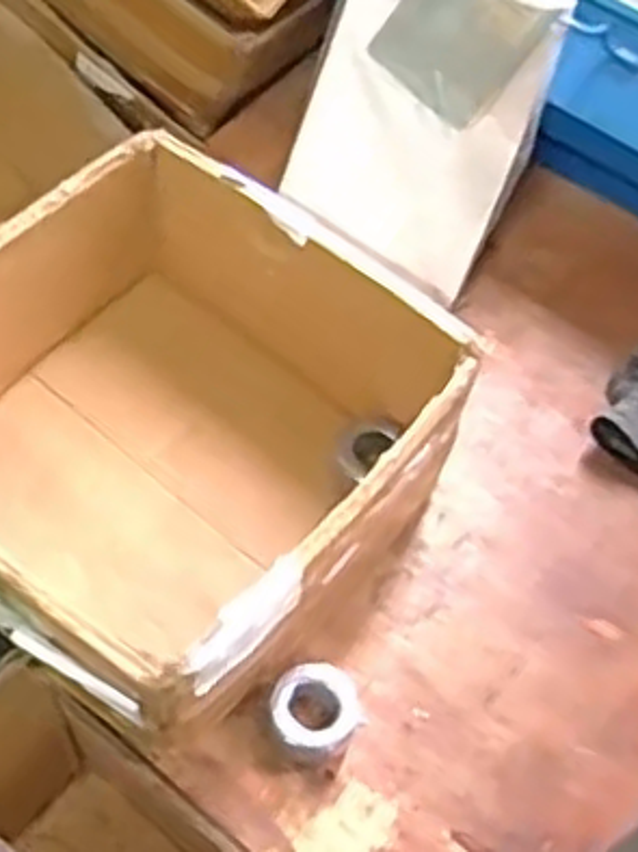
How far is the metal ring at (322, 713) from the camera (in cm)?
83.3
